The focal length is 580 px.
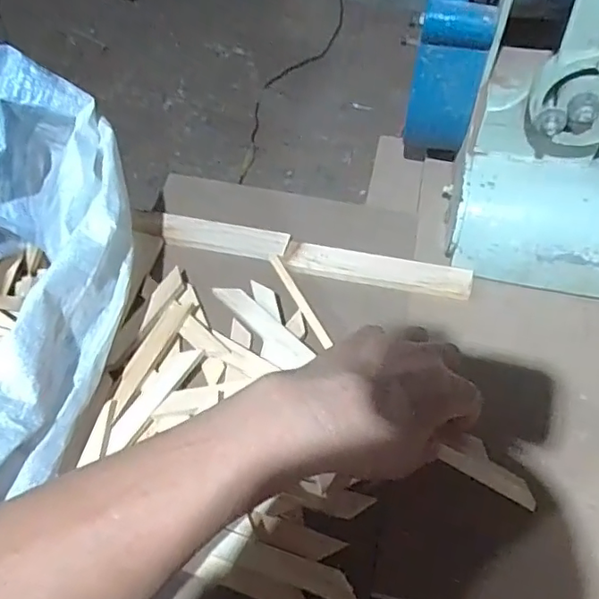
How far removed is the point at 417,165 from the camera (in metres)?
0.604

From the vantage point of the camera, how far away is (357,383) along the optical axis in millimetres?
321

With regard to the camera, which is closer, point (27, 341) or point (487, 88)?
point (27, 341)

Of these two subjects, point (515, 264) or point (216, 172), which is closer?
point (515, 264)

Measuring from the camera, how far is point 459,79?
18.99 inches

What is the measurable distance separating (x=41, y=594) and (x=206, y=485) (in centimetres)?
7.8

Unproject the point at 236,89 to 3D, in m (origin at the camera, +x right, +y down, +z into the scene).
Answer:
(-0.215, -0.716, 1.982)

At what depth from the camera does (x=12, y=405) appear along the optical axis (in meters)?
0.334

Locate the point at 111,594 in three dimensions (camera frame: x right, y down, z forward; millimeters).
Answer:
(-81, 126, 249)

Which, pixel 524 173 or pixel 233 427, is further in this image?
pixel 524 173

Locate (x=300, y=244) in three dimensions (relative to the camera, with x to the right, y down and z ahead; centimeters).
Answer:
(0.1, -4.9, 52.0)

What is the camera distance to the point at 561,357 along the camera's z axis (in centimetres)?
46.7

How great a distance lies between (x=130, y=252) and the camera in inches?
17.32

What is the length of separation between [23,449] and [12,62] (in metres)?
0.305

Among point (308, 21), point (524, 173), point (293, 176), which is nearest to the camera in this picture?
point (524, 173)

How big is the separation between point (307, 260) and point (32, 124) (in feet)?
0.856

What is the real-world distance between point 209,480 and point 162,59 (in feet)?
6.807

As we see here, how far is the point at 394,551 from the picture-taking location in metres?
0.388

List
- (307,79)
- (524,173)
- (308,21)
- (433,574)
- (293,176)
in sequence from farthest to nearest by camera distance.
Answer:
1. (308,21)
2. (307,79)
3. (293,176)
4. (524,173)
5. (433,574)

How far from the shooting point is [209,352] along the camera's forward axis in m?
0.437

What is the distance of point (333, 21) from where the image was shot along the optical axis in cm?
224.8

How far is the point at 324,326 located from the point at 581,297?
224mm

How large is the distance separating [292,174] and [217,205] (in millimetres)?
1202
